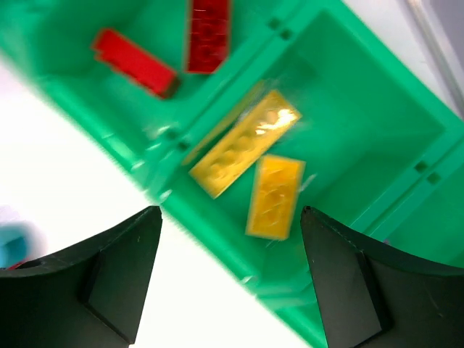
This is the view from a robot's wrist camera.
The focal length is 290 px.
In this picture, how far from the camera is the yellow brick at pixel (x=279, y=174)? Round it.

Roughly 9 in

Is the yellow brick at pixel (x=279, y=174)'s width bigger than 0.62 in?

Yep

